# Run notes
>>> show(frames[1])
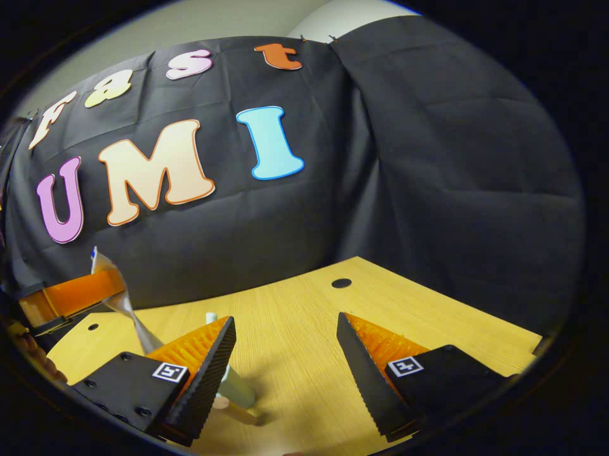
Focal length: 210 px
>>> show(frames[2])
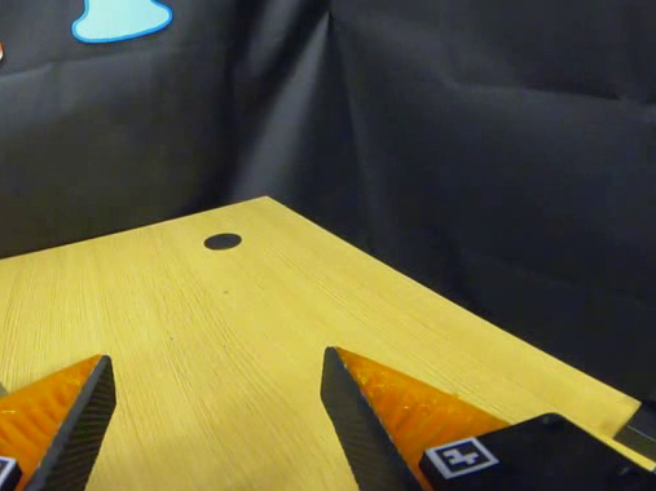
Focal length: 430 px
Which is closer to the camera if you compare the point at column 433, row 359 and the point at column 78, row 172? The point at column 433, row 359
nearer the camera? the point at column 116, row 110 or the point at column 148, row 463 The point at column 148, row 463
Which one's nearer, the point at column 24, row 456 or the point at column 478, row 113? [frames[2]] The point at column 24, row 456
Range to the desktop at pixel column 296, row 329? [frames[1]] 13.7 in
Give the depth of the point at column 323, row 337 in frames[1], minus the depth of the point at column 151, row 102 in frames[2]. -11.1 in
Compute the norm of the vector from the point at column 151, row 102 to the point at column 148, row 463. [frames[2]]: 23.5 in
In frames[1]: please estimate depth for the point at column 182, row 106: 18.7 in
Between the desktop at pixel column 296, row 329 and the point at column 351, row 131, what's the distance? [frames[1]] 29.4 in
